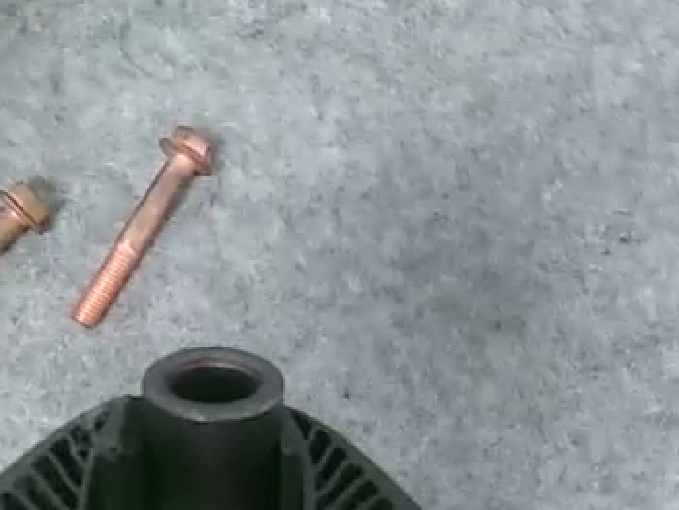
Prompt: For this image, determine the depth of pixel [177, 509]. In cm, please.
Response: Around 10.9 cm.

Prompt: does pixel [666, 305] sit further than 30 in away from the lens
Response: No.

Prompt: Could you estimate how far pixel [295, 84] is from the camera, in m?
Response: Around 0.320 m.

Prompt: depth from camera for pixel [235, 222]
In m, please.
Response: Around 0.303 m.

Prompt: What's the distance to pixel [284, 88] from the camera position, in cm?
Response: Around 31.9 cm.

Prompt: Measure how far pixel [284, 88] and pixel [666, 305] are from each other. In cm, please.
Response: Around 15.4 cm.

